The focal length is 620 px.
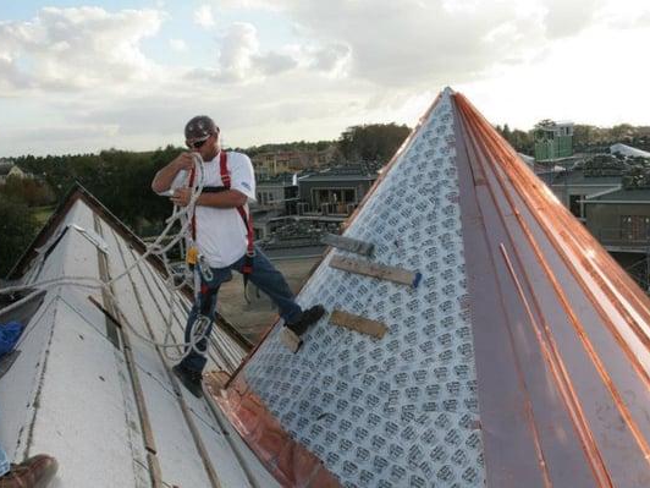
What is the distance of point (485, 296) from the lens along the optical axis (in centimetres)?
340

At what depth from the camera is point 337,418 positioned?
11.6 feet

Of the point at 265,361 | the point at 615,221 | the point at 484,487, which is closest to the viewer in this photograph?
the point at 484,487

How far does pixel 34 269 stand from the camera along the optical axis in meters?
5.87

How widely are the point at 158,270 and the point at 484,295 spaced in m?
5.56

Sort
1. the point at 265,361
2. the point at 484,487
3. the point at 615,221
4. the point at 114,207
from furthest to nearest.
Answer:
the point at 114,207 → the point at 615,221 → the point at 265,361 → the point at 484,487

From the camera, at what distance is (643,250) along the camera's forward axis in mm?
23583

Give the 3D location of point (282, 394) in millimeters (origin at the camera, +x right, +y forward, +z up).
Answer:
(-273, 4024, -974)

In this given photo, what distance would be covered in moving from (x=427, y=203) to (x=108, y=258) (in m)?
3.29

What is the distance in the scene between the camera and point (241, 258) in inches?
156

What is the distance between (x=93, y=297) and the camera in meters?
4.20

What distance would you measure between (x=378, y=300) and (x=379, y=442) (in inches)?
33.6

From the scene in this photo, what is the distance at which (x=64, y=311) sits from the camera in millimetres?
3383

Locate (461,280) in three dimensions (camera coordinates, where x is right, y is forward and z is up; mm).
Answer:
(767, 3478, -206)

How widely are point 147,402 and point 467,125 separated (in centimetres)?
272

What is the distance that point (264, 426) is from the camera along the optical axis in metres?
4.00

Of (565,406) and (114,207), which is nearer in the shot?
(565,406)

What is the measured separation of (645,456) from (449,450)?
927mm

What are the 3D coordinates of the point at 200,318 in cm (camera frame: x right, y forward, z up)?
(-81, 405, -49)

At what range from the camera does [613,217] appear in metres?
24.4

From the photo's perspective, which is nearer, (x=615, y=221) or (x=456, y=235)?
(x=456, y=235)

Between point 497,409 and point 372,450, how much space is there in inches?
28.1

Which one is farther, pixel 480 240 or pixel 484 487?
pixel 480 240
